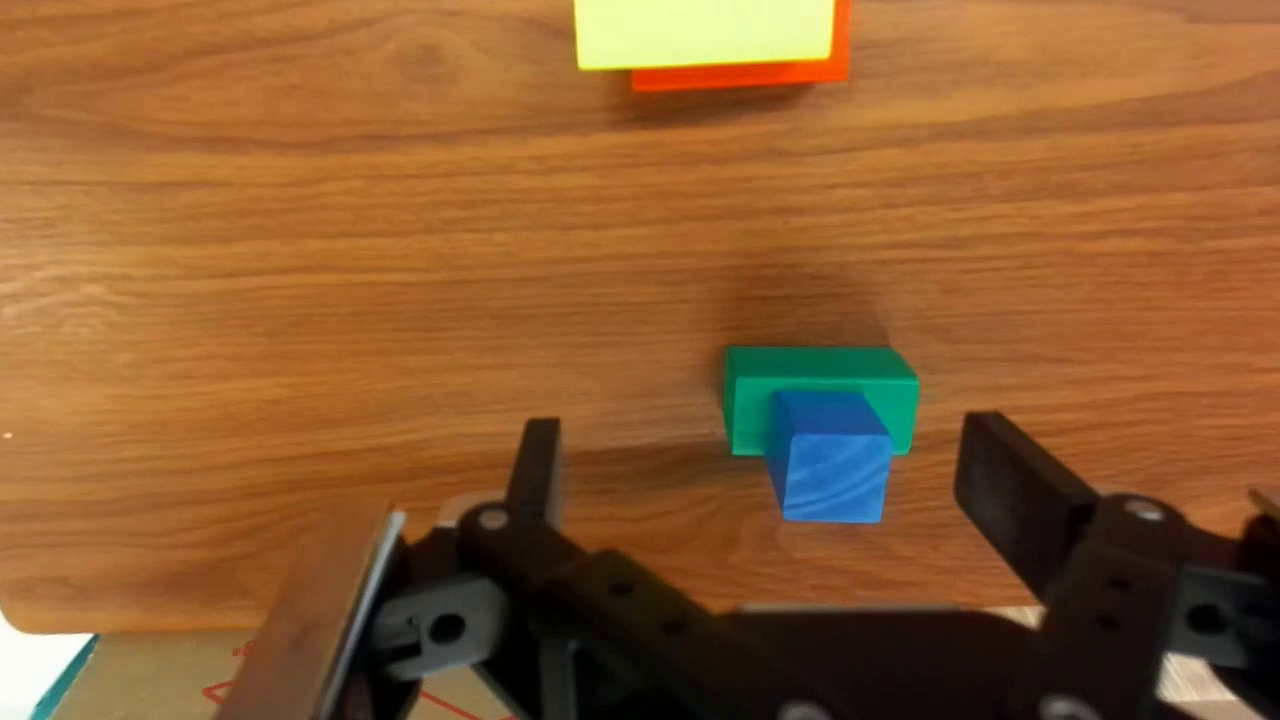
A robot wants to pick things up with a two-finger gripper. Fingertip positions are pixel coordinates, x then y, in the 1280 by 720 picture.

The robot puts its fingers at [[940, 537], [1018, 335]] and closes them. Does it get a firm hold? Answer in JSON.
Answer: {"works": false, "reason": "misses"}

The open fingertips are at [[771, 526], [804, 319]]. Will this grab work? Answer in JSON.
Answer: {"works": true}

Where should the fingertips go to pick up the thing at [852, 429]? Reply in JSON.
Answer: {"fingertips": [[814, 524], [838, 323]]}

